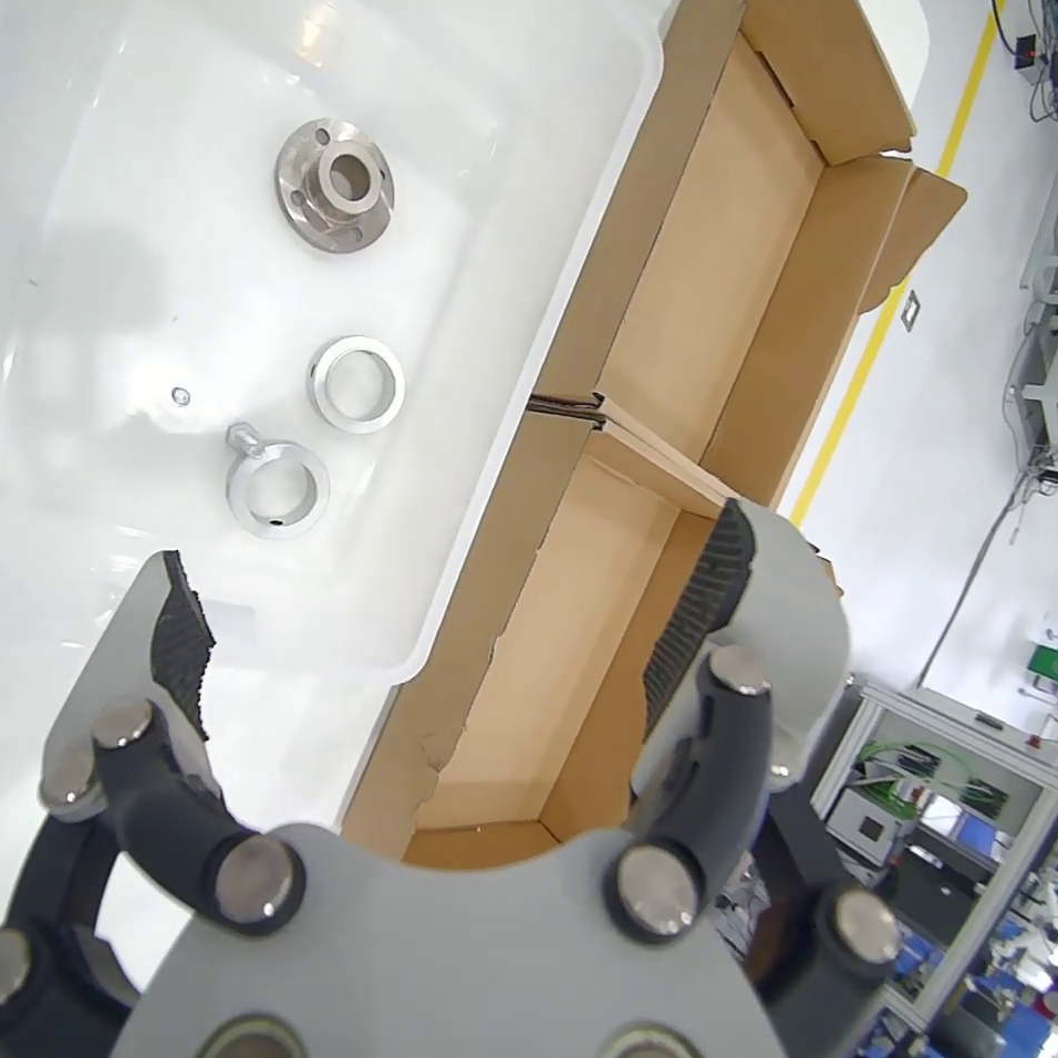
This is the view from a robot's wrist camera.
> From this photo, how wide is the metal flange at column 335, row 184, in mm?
I'd say 52 mm.
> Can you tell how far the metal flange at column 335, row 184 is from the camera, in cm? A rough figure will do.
23 cm, roughly.
